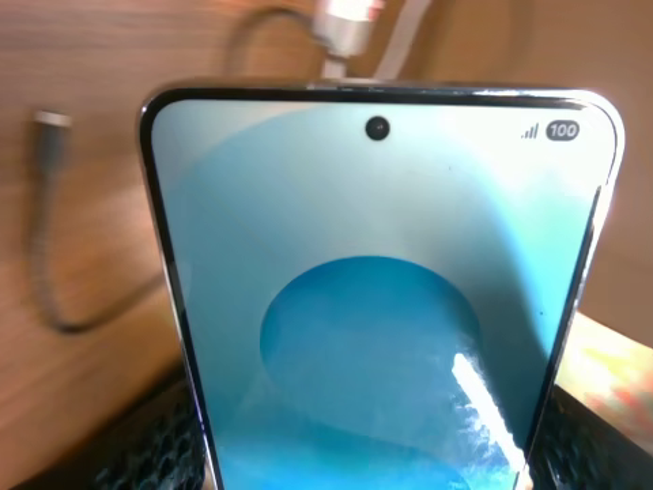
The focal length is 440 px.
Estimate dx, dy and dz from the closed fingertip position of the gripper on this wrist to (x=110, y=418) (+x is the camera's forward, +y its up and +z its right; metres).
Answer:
(0.332, -0.127, -0.207)

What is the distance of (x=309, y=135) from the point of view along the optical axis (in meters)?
0.062

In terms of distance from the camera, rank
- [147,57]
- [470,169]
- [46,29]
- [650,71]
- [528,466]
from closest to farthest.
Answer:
[470,169] → [528,466] → [46,29] → [147,57] → [650,71]

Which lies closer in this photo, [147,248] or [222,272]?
[222,272]

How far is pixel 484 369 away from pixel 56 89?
24.6 centimetres

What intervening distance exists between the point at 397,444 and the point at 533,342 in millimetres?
33

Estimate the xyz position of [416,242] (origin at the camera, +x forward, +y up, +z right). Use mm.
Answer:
(67, 0, 14)

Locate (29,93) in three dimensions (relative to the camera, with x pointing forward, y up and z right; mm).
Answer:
(222, 72, -140)

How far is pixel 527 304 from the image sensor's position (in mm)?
69

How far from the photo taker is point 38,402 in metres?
0.332

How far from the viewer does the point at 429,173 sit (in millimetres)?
62

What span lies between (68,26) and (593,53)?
671 millimetres

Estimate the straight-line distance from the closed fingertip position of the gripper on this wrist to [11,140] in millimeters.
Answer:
223

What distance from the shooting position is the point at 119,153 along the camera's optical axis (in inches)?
11.19

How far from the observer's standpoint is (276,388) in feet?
0.264

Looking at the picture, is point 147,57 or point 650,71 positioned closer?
point 147,57

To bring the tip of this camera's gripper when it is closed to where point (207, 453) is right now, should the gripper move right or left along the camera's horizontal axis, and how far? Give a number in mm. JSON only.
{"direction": "left", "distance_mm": 32}

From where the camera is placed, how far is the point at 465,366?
0.245 feet

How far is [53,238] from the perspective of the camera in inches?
10.82

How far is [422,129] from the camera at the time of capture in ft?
0.196

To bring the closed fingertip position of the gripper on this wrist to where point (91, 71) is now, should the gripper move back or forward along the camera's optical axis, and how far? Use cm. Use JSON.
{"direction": "forward", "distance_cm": 14.8}

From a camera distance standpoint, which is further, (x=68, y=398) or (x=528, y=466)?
(x=68, y=398)

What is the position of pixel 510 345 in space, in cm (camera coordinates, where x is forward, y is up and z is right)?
(7.2, -1.7, 3.1)

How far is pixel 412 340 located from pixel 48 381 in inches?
13.41

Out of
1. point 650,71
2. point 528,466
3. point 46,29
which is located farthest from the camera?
point 650,71

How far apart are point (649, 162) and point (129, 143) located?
0.705 meters

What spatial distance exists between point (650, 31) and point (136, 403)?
2.604 ft
